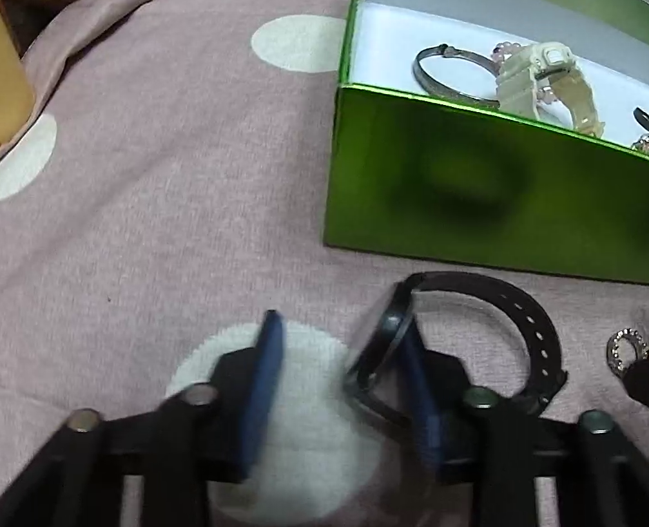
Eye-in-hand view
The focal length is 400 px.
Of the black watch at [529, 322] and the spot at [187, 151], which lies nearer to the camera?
The black watch at [529, 322] is closer.
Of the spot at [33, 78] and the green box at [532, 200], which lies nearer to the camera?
The green box at [532, 200] is closer.
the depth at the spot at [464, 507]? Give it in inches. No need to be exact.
The spot at [464, 507] sits about 4 inches away.
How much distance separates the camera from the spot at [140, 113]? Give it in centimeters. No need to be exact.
The depth is 18 centimeters.
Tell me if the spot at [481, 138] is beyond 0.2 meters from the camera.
no
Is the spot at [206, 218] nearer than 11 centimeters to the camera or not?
no
